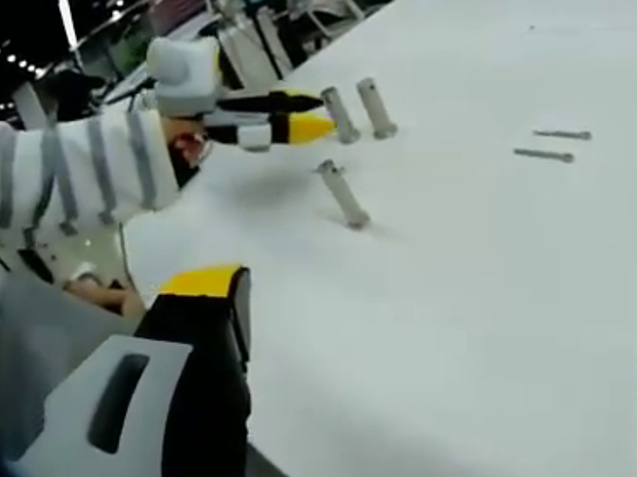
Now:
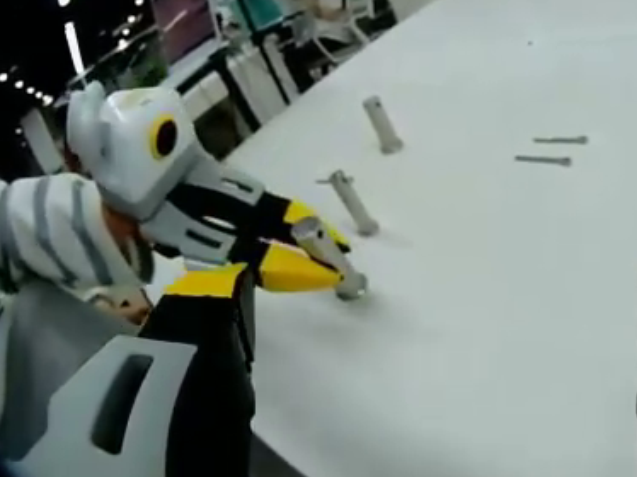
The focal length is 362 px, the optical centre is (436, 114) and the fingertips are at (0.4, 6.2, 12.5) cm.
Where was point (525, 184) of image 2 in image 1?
[523, 178]
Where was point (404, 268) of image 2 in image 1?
[396, 262]
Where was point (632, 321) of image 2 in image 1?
[636, 321]
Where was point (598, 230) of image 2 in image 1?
[599, 233]
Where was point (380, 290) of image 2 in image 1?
[370, 284]
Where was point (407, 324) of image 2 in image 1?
[397, 319]
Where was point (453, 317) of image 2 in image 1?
[447, 317]
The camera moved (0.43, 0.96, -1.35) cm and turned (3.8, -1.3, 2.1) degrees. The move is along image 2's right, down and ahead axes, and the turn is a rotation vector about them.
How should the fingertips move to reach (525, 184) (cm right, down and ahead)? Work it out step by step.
Match in image 1: (523, 178)
Lens distortion: small
Corrected for the turn = (523, 178) rotated by (-3.8, 1.3, -2.1) degrees = (536, 200)
Disparity in y = 200 - 184 = 16 px
Pixels from centre = 200 - 114 = 86 px
Depth = (focal length · move down - pixels from centre · move ahead) / disparity = (362 · 0.96 - 86 · (-1.35)) / 16 = (347.52 - (-116.1)) / 16 = 463.62 / 16 = 29.0 cm
Right of the camera ≈ 7.3 cm
Down from the camera ≈ 5.8 cm
Offset = (right, down, depth) - fingertips = (7.3, 5.8, 29.0) - (0.4, 6.2, 12.5) = (6.9, -0.4, 16.5) cm
Between the fingers? no
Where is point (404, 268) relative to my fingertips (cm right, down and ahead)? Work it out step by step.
Match in image 1: (396, 262)
Lens distortion: small
Corrected for the turn = (396, 262) rotated by (-3.8, 1.3, -2.1) degrees = (409, 292)
Disparity in y = 292 - 268 = 24 px
Pixels from centre = 292 - 114 = 178 px
Depth = (focal length · move down - pixels from centre · move ahead) / disparity = (362 · 0.96 - 178 · (-1.35)) / 24 = (347.52 - (-240.3)) / 24 = 587.82 / 24 = 24.5 cm
Right of the camera ≈ -2.3 cm
Down from the camera ≈ 11.2 cm
Offset = (right, down, depth) - fingertips = (-2.3, 11.2, 24.5) - (0.4, 6.2, 12.5) = (-2.7, 5.0, 12.0) cm
Between the fingers? no
